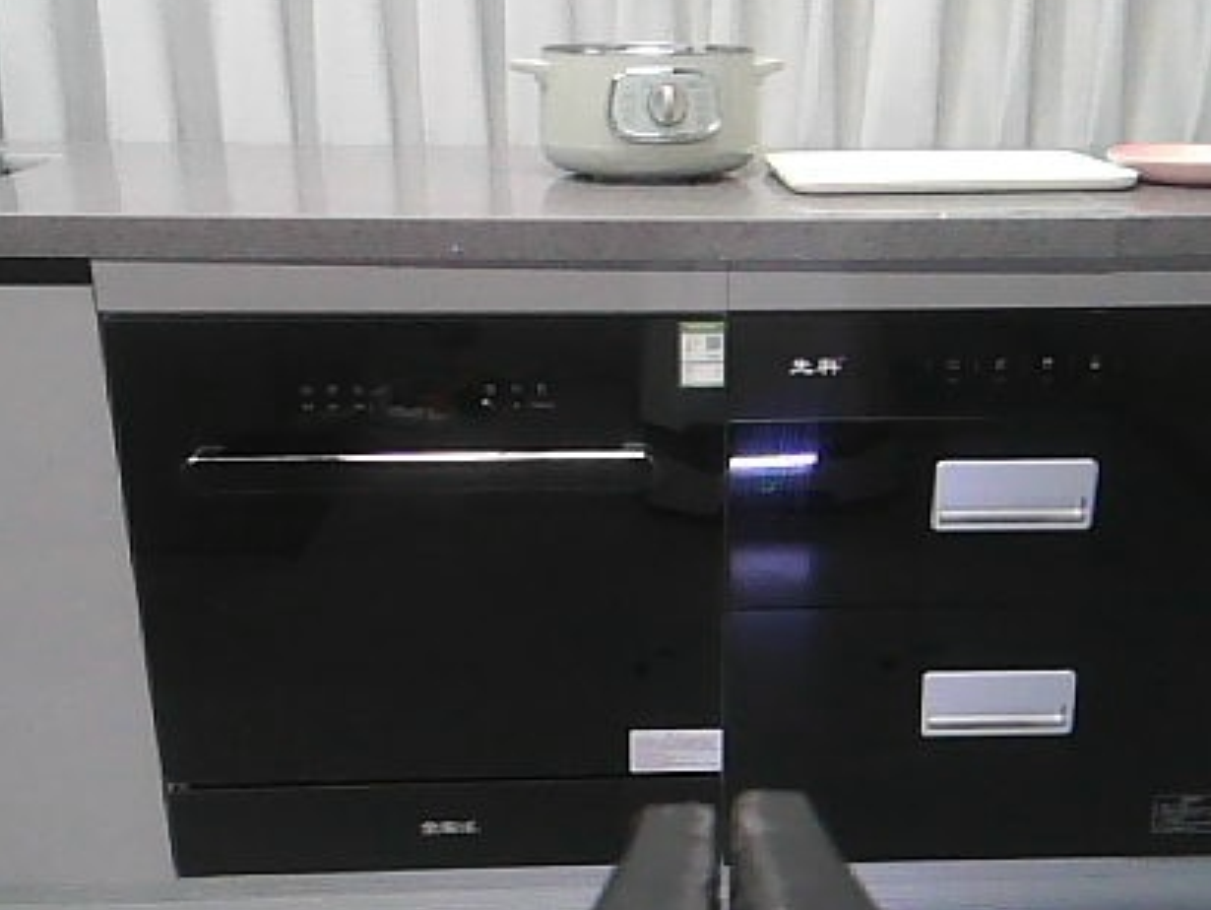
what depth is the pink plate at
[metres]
1.57
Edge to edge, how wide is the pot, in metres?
0.14
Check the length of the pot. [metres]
0.23
